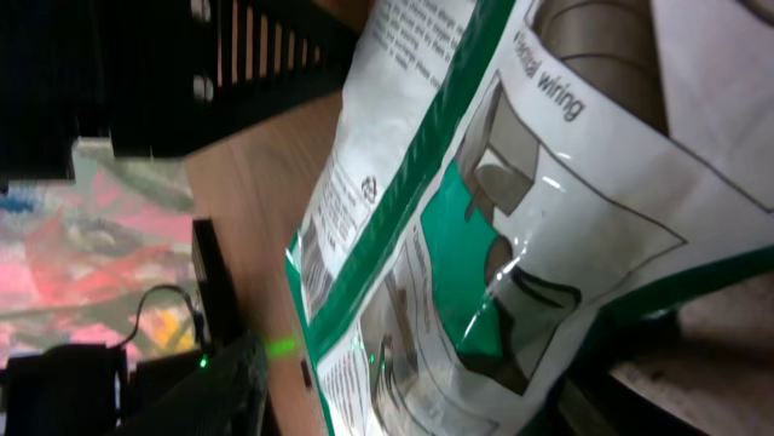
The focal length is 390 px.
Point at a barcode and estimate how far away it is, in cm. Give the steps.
Position in the image: (316, 276)
Opposite edges: (308, 227), (322, 304)
Apparent size = sqrt((322 - 308)^2 + (304 - 227)^2) = 78 px
Actual size: about 3.4 cm
Distance = focal length * actual size / apparent size = 390 * 3.4 / 78 = 17.0 cm
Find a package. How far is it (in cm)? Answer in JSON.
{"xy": [571, 188], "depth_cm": 5.8}
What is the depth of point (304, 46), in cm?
12.8
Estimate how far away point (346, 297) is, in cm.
14.3
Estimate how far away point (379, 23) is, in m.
0.124
